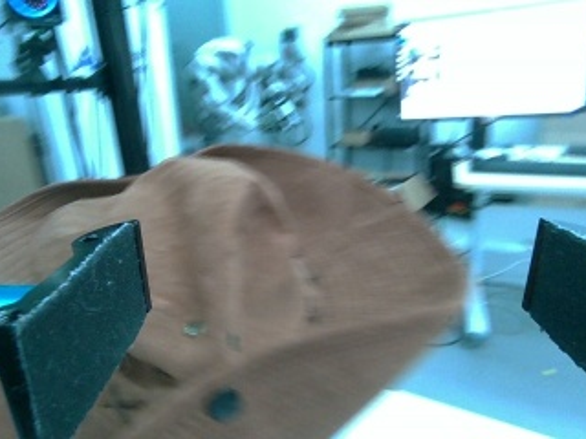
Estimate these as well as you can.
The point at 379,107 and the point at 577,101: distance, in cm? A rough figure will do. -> 195 cm
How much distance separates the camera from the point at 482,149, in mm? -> 1593 mm
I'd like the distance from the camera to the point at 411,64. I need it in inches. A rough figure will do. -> 60 in
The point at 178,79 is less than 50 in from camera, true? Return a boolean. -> false
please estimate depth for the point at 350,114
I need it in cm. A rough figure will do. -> 335 cm
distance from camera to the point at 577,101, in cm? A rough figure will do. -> 137 cm
